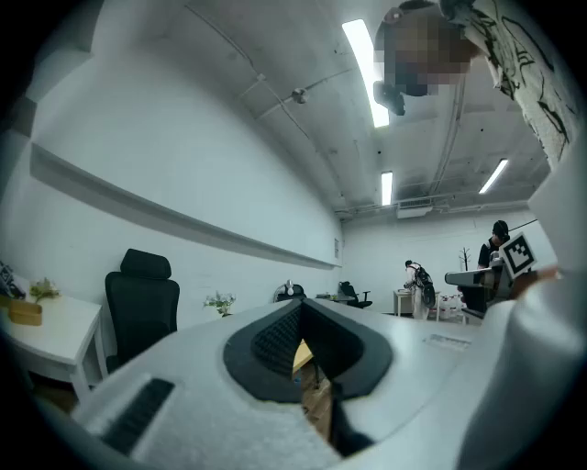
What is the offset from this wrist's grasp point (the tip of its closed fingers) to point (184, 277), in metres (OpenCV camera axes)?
(-0.900, 0.304, 0.783)

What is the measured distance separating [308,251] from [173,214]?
6.450 ft

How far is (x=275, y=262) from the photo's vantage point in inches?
72.76

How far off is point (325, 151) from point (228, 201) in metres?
1.99

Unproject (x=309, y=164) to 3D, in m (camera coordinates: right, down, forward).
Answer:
(0.223, -1.253, 2.401)

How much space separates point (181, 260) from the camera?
2.917ft

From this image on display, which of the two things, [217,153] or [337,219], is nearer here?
[217,153]

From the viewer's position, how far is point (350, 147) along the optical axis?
2149 millimetres

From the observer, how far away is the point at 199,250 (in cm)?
103.1

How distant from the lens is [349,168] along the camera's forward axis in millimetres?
2621

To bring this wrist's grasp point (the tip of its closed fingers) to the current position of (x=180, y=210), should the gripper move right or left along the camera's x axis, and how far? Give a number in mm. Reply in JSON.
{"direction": "left", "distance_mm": 841}

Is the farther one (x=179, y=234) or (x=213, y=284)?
(x=213, y=284)

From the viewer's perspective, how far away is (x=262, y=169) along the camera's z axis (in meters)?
1.60

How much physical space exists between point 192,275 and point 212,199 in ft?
2.14

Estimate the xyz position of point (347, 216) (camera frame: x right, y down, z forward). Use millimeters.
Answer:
(1576, -523, 4240)

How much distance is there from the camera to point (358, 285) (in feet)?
12.55

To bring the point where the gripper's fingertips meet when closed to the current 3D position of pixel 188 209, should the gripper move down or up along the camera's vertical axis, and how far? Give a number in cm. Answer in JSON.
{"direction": "up", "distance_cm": 22.3}

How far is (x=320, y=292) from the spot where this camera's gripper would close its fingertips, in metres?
3.16

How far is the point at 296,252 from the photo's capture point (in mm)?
2047

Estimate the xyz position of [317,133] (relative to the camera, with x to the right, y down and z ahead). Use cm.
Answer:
(32.7, -159.7, 194.3)

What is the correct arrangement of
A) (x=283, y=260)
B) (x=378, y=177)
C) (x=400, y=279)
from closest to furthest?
(x=283, y=260)
(x=378, y=177)
(x=400, y=279)

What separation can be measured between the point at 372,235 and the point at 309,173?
2823 mm

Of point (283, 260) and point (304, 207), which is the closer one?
point (283, 260)

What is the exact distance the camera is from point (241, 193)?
1.31 m

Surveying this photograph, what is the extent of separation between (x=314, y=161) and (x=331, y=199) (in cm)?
138.0

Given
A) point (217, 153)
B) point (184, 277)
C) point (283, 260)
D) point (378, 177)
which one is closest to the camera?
point (184, 277)

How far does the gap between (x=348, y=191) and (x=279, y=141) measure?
2.14 meters
